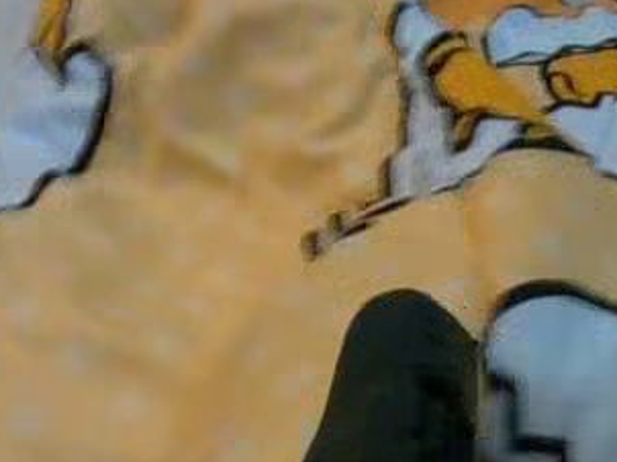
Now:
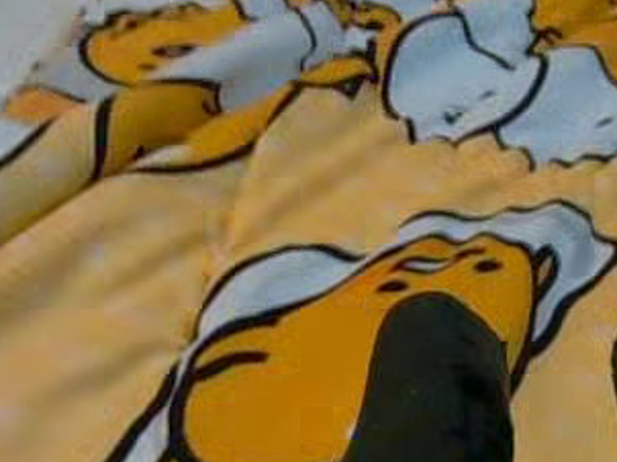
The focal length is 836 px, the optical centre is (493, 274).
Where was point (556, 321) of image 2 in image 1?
hidden
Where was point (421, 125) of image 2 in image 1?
hidden
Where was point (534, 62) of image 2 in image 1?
hidden
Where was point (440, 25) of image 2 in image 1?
out of view
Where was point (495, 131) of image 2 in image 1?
hidden
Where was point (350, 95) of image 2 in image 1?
hidden
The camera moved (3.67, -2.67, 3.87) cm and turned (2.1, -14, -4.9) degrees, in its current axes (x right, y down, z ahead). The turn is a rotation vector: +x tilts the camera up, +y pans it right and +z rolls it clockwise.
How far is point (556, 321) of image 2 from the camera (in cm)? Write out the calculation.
In image 1: hidden, so can't triangulate
Estimated depth: about 32.7 cm
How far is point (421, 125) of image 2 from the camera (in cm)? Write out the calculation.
In image 1: hidden, so can't triangulate
Estimated depth: about 45.7 cm
